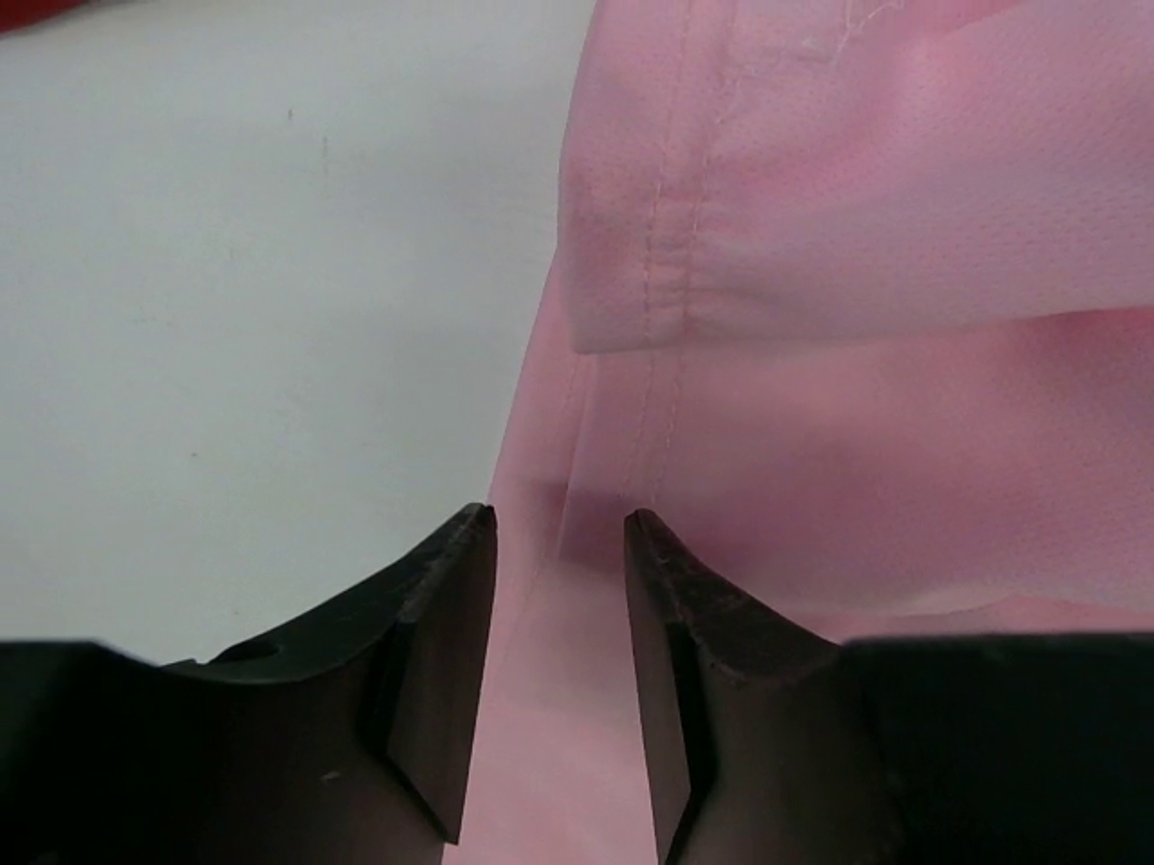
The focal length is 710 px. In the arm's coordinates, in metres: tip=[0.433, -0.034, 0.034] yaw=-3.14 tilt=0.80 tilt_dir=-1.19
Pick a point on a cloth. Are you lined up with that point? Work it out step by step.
Cloth: at (842, 334)
Where the gripper would land, going straight down: (575, 506)
Offset right in the picture: about 0.055 m
Offset up in the picture: about 0.039 m
Picture right, in the arm's axes = (cos(yaw), sin(yaw)) = (cos(-3.14), sin(-3.14)) = (-1.000, -0.002)
Picture up, in the arm's axes = (-sin(yaw), cos(yaw)) = (0.002, -1.000)
Move = offset right * picture right + offset up * picture up = 0.055 * (-1.000, -0.002) + 0.039 * (0.002, -1.000) = (-0.055, -0.039) m
Target = tip + move = (0.433, -0.034) + (-0.055, -0.039) = (0.378, -0.073) m
Distance to move = sqrt((-0.055)^2 + (-0.039)^2) = 0.067 m
Lined up (within 0.02 m)? 0.067 >= 0.02, so no
